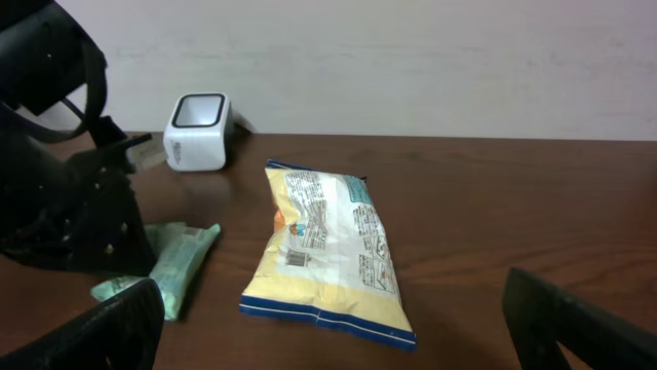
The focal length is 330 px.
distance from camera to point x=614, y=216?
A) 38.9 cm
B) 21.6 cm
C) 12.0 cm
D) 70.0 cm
A
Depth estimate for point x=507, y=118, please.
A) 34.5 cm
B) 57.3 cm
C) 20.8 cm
B
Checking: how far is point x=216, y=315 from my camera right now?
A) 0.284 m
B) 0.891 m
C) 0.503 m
A
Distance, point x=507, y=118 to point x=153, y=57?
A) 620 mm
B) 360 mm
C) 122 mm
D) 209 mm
A
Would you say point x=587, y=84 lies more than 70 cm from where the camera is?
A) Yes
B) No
B
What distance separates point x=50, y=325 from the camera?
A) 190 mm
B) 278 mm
B
